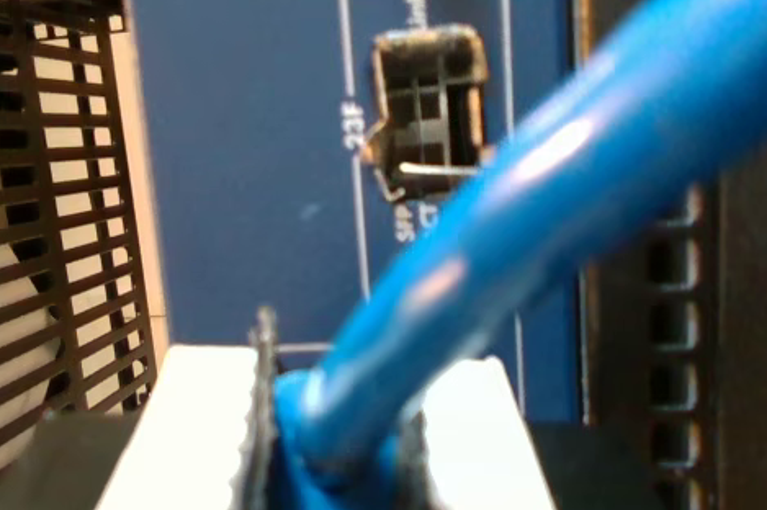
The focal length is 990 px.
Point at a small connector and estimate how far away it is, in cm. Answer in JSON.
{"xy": [429, 108], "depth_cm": 9.9}
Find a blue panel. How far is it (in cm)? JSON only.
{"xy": [237, 174], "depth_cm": 10.3}
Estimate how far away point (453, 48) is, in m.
0.097
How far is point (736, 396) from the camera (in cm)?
9.1
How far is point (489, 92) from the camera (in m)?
0.097
